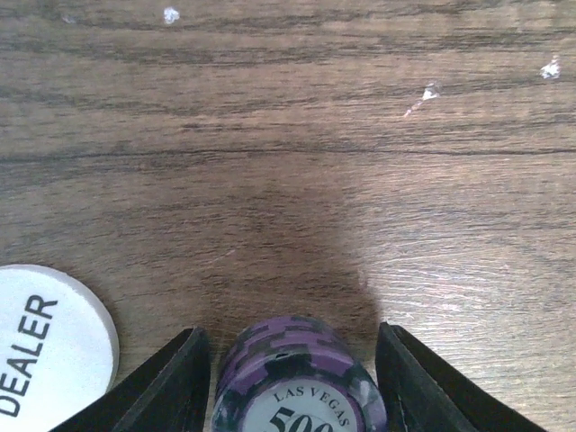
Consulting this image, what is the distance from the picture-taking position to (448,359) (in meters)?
0.10

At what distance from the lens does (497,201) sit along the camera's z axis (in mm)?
97

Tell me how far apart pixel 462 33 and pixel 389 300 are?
0.07m

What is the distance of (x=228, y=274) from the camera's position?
0.10m

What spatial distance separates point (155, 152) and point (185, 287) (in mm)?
37

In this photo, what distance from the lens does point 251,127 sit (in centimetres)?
9.1

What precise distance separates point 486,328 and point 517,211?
35mm

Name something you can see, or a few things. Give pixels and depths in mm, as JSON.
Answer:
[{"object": "white dealer button", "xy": [45, 337], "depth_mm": 92}]

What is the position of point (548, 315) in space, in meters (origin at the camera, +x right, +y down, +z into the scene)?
(0.075, 0.028, 0.102)

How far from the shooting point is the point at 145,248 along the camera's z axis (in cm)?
9.3

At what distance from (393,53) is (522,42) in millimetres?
35

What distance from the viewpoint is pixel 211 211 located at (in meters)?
0.09

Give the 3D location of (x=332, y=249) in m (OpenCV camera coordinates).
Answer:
(0.011, 0.008, 0.096)

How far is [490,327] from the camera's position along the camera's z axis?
0.10 meters

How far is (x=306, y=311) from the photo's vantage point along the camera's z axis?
3.86 inches

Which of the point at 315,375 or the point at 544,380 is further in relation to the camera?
the point at 544,380
